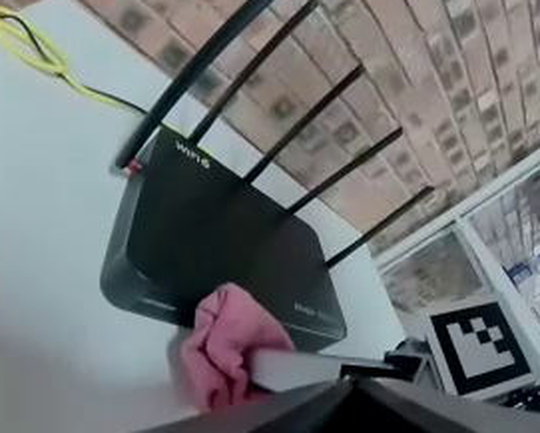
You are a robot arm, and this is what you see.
Operator: Can you tell me whether the router at pixel (x=216, y=248) or the spot at (x=242, y=340) is closer to the camera?
[A] the router at pixel (x=216, y=248) [B] the spot at (x=242, y=340)
Robot: [B]
Operator: closest to cam between the spot at (x=493, y=100) and the spot at (x=407, y=194)?
[A] the spot at (x=407, y=194) [B] the spot at (x=493, y=100)
Robot: [B]
Operator: Based on this photo, what's the distance between the router at pixel (x=216, y=248) and the spot at (x=188, y=168)?
[A] 8.6 centimeters [B] 14.3 centimeters [C] 23.7 centimeters [D] 39.4 centimeters
Robot: [A]
Operator: Checking: how far is the spot at (x=323, y=196) from the spot at (x=493, y=100)?
[A] 47.0 centimeters [B] 80.0 centimeters
Robot: [A]
Operator: Need depth of the spot at (x=323, y=196) from the camera.
[A] 34.2 centimeters [B] 298.9 centimeters [C] 70.5 centimeters [D] 145.1 centimeters
Robot: [C]
Operator: How far do you reckon the spot at (x=407, y=194) is from the spot at (x=242, y=340)?
[A] 67.4 centimeters [B] 160.3 centimeters [C] 247.3 centimeters [D] 103.9 centimeters
Robot: [A]
Operator: How much farther from the camera is the spot at (x=357, y=298) than the spot at (x=188, y=168)?
[A] 11.5 centimeters [B] 50.0 centimeters [C] 23.9 centimeters [D] 5.5 centimeters
Robot: [C]
